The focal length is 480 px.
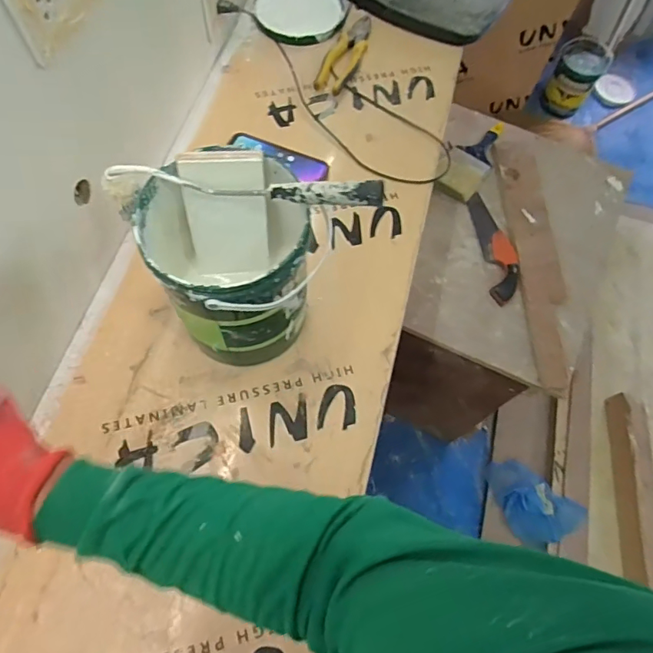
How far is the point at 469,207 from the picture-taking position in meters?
1.098

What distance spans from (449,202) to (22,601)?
1.002 m

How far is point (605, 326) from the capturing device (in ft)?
5.060

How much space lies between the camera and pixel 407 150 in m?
0.803

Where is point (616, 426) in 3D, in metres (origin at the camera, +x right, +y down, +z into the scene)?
(0.836, 0.289, 1.398)

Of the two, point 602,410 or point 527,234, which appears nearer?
point 527,234

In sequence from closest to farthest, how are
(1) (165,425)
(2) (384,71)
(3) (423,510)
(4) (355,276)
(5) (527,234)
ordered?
1. (1) (165,425)
2. (4) (355,276)
3. (2) (384,71)
4. (5) (527,234)
5. (3) (423,510)

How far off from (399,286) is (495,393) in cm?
47.9

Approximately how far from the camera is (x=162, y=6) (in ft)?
2.311

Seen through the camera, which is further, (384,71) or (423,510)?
(423,510)

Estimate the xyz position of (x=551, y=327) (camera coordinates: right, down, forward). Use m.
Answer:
(0.441, 0.002, 0.949)

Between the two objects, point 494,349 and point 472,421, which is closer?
point 494,349

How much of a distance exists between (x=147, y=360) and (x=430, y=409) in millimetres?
841

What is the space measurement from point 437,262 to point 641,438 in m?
0.892

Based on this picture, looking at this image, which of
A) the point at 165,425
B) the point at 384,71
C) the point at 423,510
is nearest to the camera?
the point at 165,425

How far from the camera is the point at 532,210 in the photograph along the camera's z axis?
107.3 cm

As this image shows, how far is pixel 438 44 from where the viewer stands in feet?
3.014

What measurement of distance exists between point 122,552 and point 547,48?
2061 millimetres

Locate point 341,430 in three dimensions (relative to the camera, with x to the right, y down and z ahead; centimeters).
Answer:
(1.9, 13.2, 61.3)

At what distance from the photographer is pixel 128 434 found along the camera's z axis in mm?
601

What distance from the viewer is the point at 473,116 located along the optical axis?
1.182 m

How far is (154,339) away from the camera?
25.78 inches

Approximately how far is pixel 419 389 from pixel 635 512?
70.8 cm
